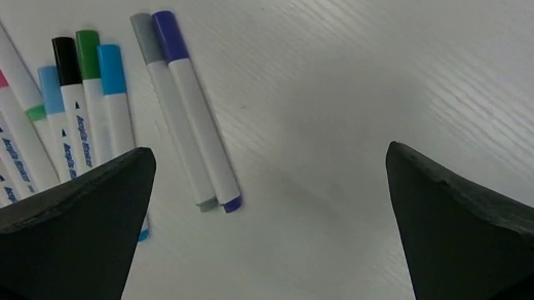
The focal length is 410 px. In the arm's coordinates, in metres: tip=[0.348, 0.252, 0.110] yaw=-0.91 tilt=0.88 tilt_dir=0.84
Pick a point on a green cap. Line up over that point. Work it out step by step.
Green cap: at (86, 37)
Where the gripper would land: (304, 134)
Gap right in the image ≈ -0.133 m
Gap up in the image ≈ 0.059 m
Image right, in the arm's axes = (cos(yaw), sin(yaw)) = (cos(-0.91), sin(-0.91)) = (0.614, -0.790)
Image up, in the arm's axes = (-sin(yaw), cos(yaw)) = (0.790, 0.614)
Move = gap right · image right + gap up · image up = -0.133 · (0.614, -0.790) + 0.059 · (0.790, 0.614) = (-0.035, 0.141) m
New position = tip + move = (0.348, 0.252) + (-0.035, 0.141) = (0.313, 0.393) m
Length of the move = √((-0.035)² + 0.141²) = 0.145 m
Lined up before the move (within 0.02 m)? 0.145 ≥ 0.02, so no
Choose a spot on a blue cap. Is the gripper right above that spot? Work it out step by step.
Blue cap: at (168, 32)
Where the gripper would land: (304, 134)
Gap right in the image ≈ -0.077 m
Gap up in the image ≈ 0.059 m
Image right, in the arm's axes = (cos(yaw), sin(yaw)) = (cos(-0.91), sin(-0.91)) = (0.614, -0.790)
Image up, in the arm's axes = (-sin(yaw), cos(yaw)) = (0.790, 0.614)
Move = gap right · image right + gap up · image up = -0.077 · (0.614, -0.790) + 0.059 · (0.790, 0.614) = (-0.001, 0.097) m
New position = tip + move = (0.348, 0.252) + (-0.001, 0.097) = (0.347, 0.349) m
Length of the move = √((-0.001)² + 0.097²) = 0.097 m
Lined up (within 0.02 m)? 0.097 ≥ 0.02, so no
